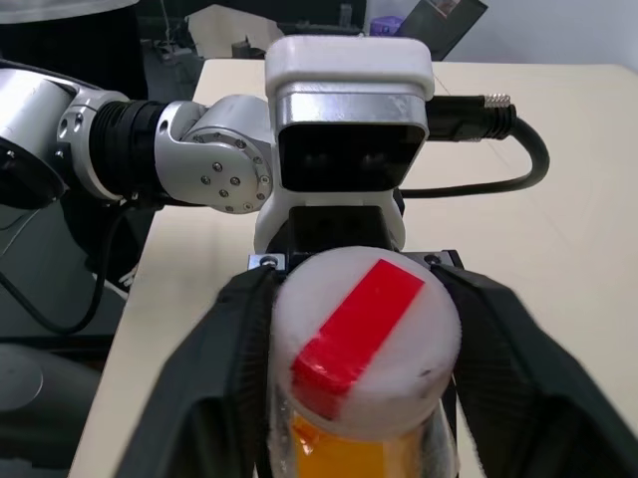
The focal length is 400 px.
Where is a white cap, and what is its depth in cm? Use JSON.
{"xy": [366, 326], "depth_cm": 7.7}
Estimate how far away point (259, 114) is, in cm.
22.3
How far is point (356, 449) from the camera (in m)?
0.081
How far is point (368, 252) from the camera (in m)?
0.093
